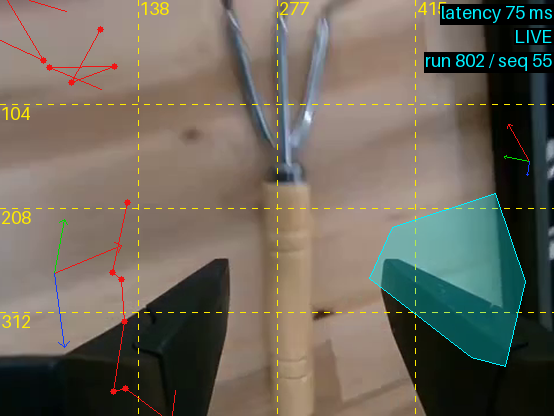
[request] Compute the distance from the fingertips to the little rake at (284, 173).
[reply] 1.8 inches from the fingertips.
